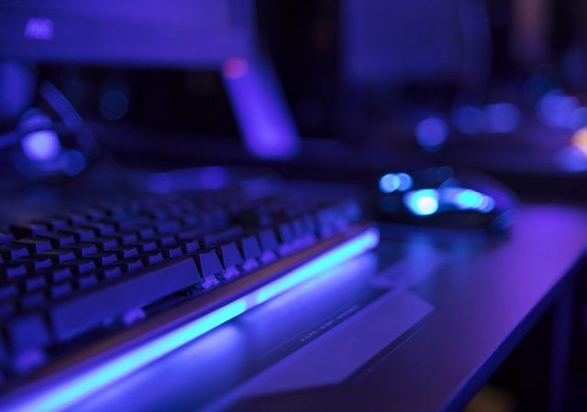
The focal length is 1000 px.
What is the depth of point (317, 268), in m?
0.669
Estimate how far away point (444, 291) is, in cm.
64.7
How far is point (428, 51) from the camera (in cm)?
113.1
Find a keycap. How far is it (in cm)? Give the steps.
Location: (121, 296)
Edges: (51, 323), (194, 266)
Span in pixels = √((194 − 51)² + (323 − 266)²) = 154 px
Actual span ≈ 8.5 cm
Depth = focal length × actual span / span in pixels = 1000 × 8.5 / 154 = 55.2 cm
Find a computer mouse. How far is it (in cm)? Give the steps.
Location: (446, 200)
Edges: (376, 194), (515, 205)
Span in pixels = √((515 − 376)² + (205 − 194)²) = 139 px
Actual span ≈ 10.9 cm
Depth = focal length × actual span / span in pixels = 1000 × 10.9 / 139 = 78.4 cm
